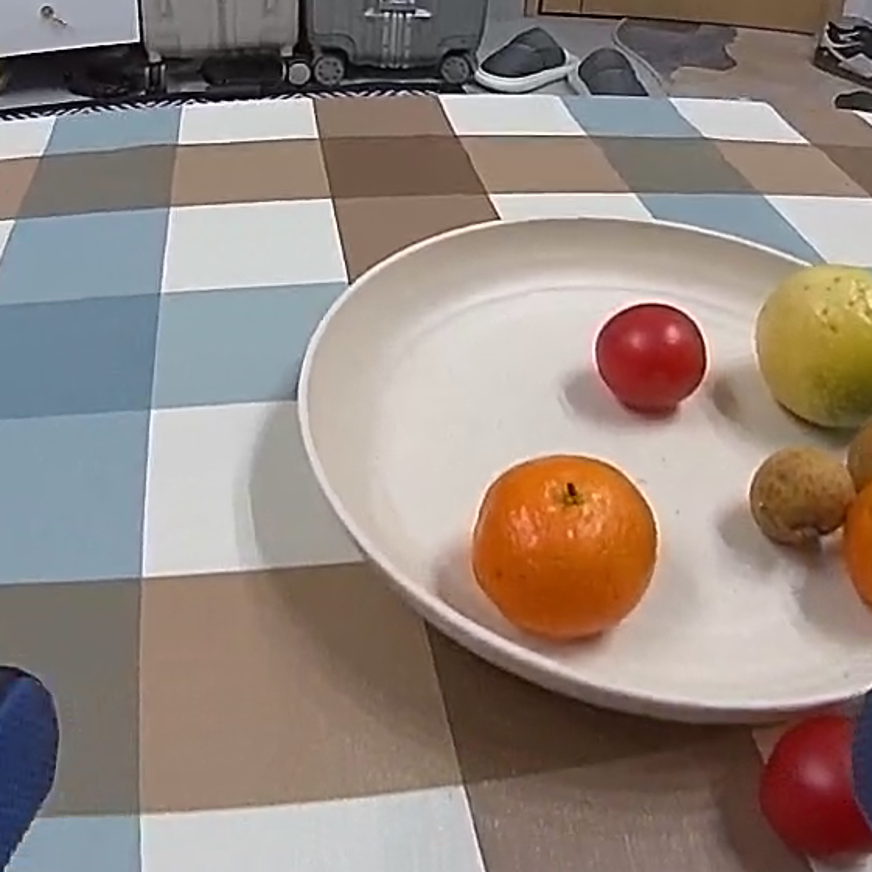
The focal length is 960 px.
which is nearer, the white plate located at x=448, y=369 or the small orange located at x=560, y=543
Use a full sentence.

Between the small orange located at x=560, y=543 and the white plate located at x=448, y=369, the nearer to the camera turns out to be the small orange.

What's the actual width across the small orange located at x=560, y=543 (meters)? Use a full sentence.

The small orange located at x=560, y=543 has a width of 0.041 meters.

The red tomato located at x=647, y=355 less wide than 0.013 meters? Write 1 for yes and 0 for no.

0

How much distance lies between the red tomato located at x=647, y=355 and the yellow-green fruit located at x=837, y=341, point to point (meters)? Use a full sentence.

The segment joining the red tomato located at x=647, y=355 and the yellow-green fruit located at x=837, y=341 has a length of 0.055 meters.

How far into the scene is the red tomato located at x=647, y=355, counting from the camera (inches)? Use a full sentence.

Looking through the camera, the red tomato located at x=647, y=355 is about 10.6 inches away.

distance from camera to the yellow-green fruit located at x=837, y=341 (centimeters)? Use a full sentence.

Along the camera's viewing axis, the yellow-green fruit located at x=837, y=341 is 25.7 centimeters out.

